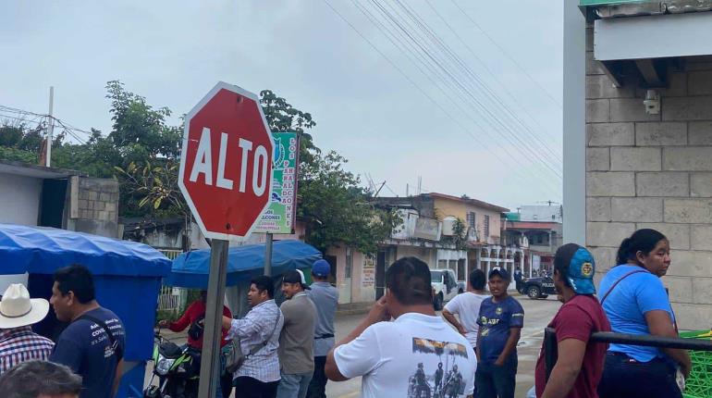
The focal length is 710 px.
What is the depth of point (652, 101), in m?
6.891
